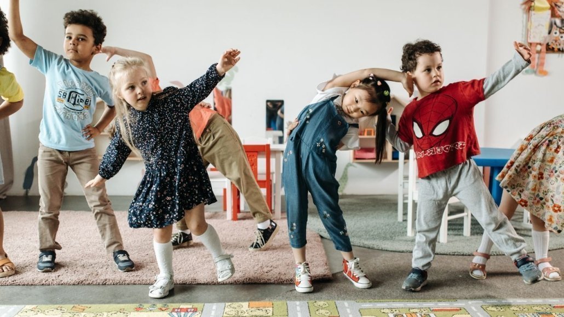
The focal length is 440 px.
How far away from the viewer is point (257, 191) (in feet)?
8.04

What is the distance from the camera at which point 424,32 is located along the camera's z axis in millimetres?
4188

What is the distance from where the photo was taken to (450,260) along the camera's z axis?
2225mm

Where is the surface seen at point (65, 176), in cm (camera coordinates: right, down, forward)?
(-102, 8, 207)

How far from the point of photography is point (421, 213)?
185 centimetres

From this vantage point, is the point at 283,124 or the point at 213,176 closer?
the point at 213,176

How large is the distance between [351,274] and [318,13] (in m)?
2.97

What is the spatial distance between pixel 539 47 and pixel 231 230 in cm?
333

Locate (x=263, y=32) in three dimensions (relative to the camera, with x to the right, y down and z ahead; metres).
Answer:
(-0.17, -1.20, 4.20)

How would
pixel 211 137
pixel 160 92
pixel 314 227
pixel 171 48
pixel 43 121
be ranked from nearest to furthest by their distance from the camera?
pixel 160 92, pixel 43 121, pixel 211 137, pixel 314 227, pixel 171 48

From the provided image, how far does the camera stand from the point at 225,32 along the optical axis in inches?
164

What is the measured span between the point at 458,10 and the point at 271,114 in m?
2.01

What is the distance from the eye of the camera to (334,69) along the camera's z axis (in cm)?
423

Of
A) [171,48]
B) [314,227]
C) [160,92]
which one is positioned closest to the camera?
[160,92]

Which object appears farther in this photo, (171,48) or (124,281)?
(171,48)

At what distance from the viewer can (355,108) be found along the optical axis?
164 cm

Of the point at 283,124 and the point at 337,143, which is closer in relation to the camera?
the point at 337,143

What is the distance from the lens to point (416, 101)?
1.83m

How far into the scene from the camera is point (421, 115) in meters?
1.79

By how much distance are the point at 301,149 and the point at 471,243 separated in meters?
1.38

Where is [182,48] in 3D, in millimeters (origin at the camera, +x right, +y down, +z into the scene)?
(-943, -1039, 4168)

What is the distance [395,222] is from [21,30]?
249 cm

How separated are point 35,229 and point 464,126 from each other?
2.56m
